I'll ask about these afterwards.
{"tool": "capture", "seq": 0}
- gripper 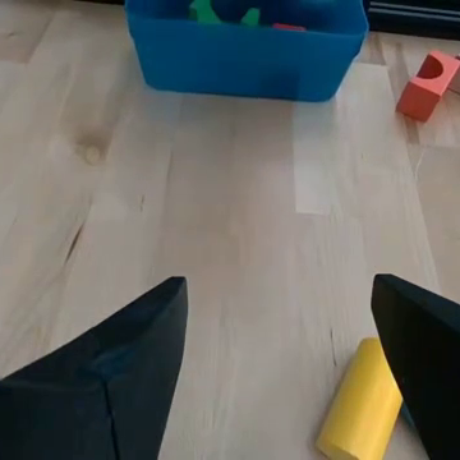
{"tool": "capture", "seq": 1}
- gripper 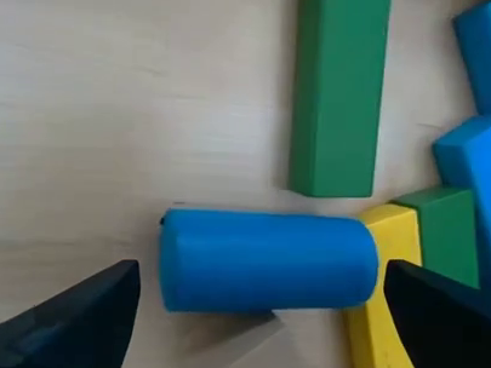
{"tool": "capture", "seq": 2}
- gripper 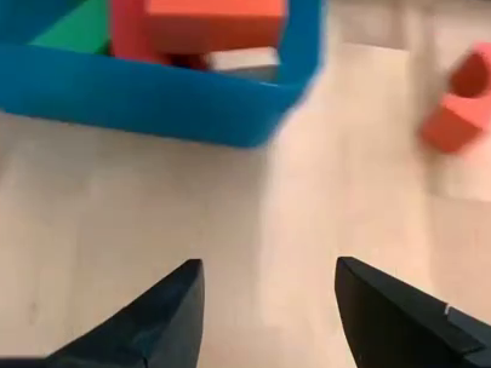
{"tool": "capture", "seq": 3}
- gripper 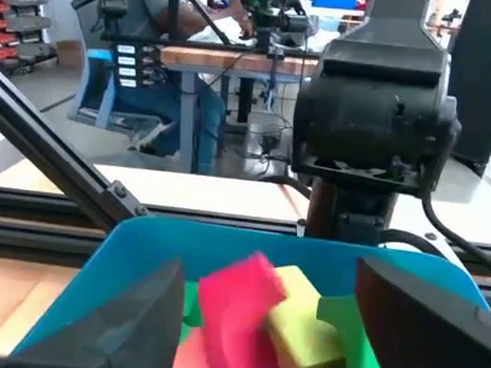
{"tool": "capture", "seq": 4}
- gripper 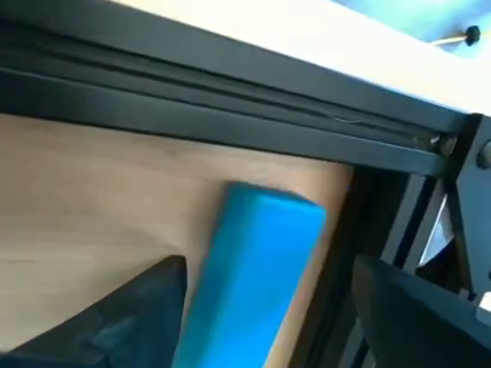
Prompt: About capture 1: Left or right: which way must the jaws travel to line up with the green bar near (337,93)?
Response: right

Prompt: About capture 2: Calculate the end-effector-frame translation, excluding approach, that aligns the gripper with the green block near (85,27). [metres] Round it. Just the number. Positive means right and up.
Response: (-0.09, 0.07)

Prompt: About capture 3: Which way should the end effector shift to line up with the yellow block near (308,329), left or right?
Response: right

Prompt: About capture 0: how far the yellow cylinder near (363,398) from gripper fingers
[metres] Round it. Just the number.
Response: 0.12

